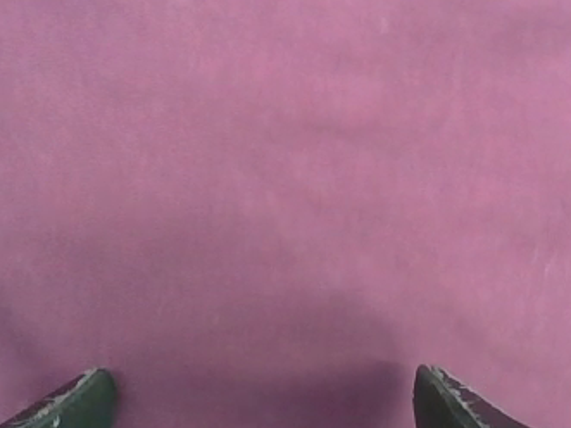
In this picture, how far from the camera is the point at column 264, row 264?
15.1 centimeters.
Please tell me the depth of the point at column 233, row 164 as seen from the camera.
15.1 centimeters.
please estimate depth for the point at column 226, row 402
14.9 centimeters.
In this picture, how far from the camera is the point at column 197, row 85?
15.1 centimeters.
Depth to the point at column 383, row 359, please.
15.5 centimeters.
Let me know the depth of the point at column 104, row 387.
14.2 centimeters.
